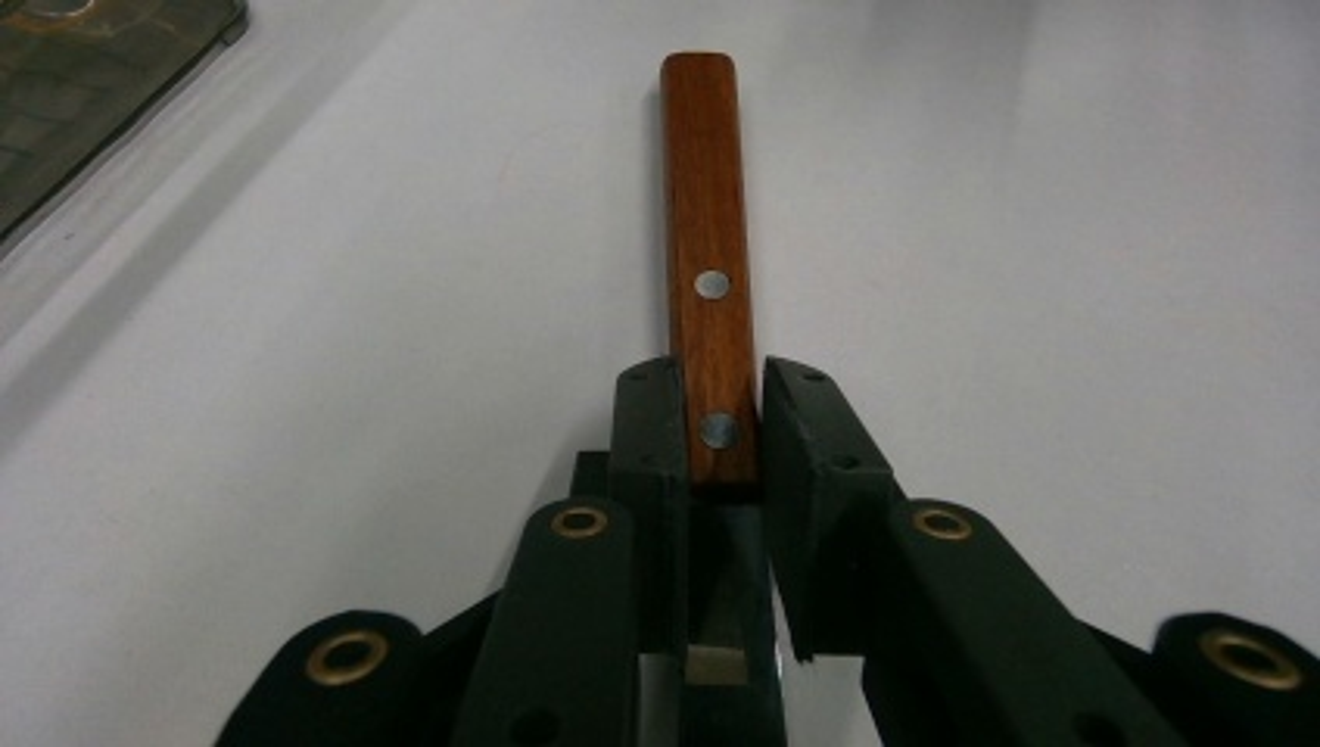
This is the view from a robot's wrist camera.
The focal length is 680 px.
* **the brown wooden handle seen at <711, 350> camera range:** 10 cm.
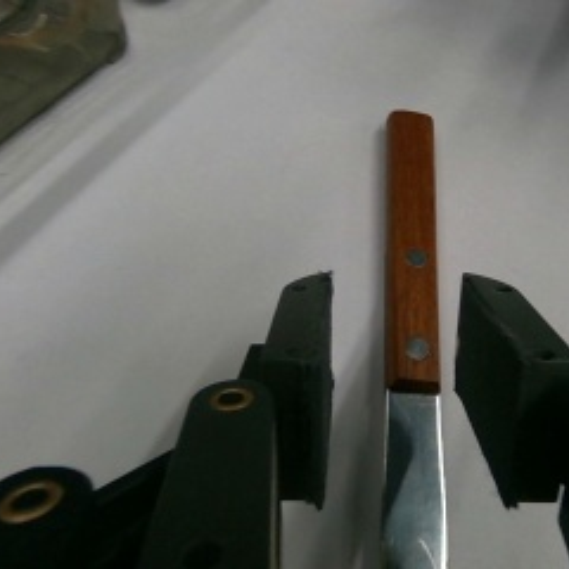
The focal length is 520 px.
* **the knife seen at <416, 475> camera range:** 11 cm.
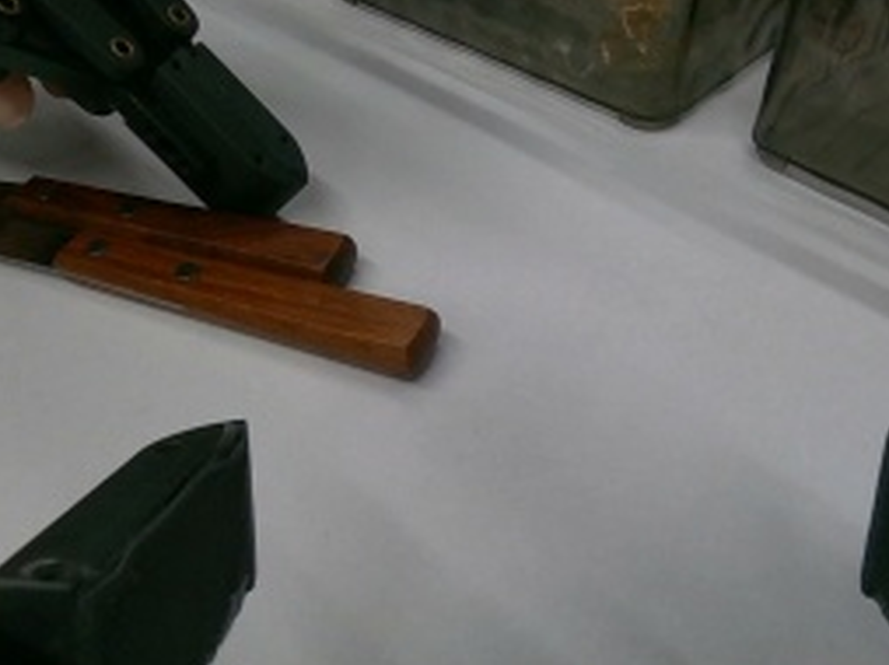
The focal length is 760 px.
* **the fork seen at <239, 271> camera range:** 18 cm.
